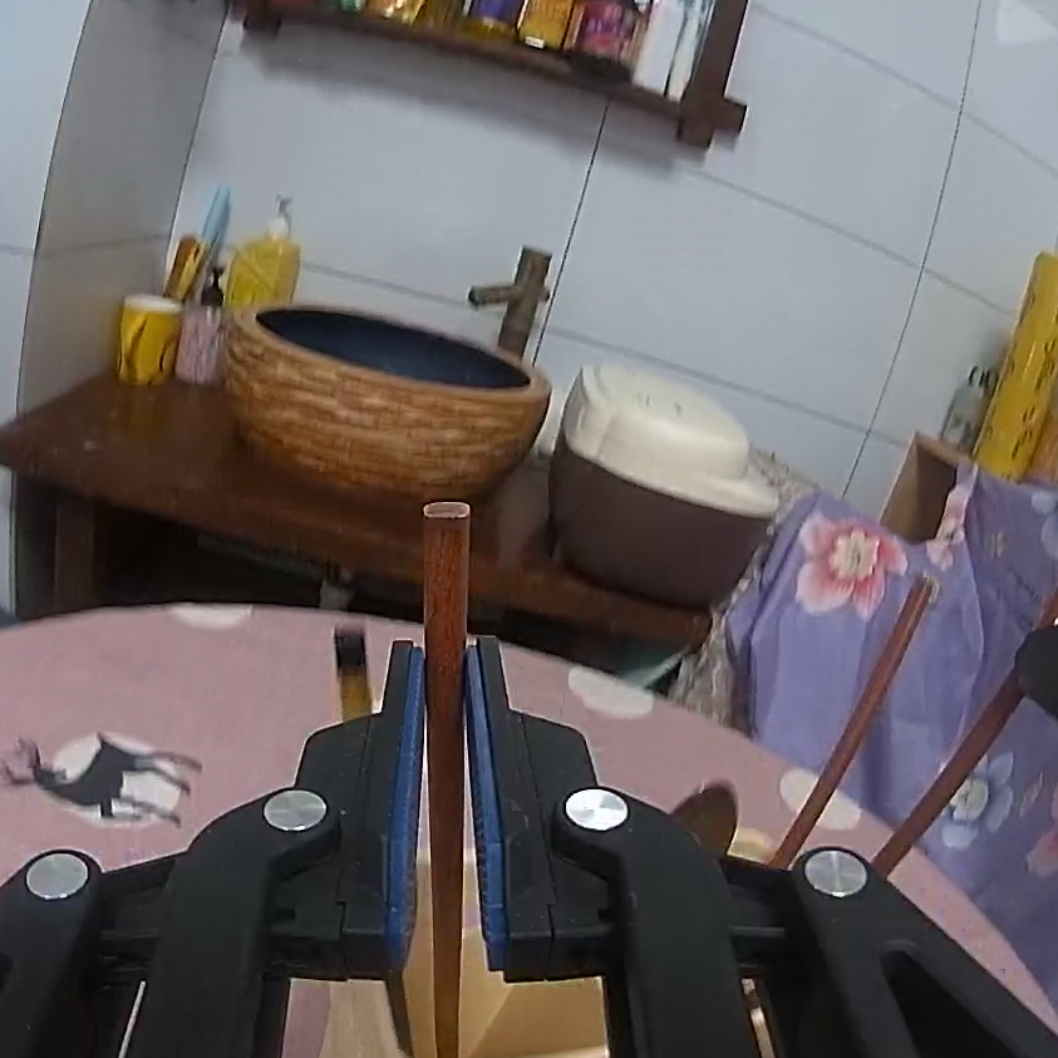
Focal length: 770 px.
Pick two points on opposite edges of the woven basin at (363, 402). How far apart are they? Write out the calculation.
Actual span ≈ 33.7 cm
Opposite edges: (227, 369), (530, 444)
Span in the image = √((530 - 227)² + (444 - 369)²) = 312 px
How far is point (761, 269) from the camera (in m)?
1.098
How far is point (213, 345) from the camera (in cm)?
100.8
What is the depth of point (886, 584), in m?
0.730
